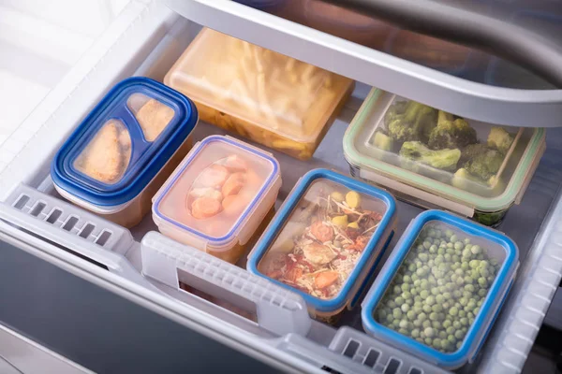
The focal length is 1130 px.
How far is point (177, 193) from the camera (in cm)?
114.9
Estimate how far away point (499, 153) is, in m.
1.146
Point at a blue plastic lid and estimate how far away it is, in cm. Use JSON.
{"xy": [480, 317], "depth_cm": 105.4}
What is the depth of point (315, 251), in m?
1.112
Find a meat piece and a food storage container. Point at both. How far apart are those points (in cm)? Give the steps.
Meat piece: pixel (104, 155), depth ≈ 115.7 cm
Food storage container: pixel (441, 156), depth ≈ 113.8 cm
Difference in the image plane ≈ 34.1 cm
Depth difference = 115.7 - 113.8 = 1.9 cm
Straight-line distance = √(difference in the image plane² + depth difference²) = √(34.1² + 1.9²) = 34.2 cm
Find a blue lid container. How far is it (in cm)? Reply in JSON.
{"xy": [442, 289], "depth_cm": 107.8}
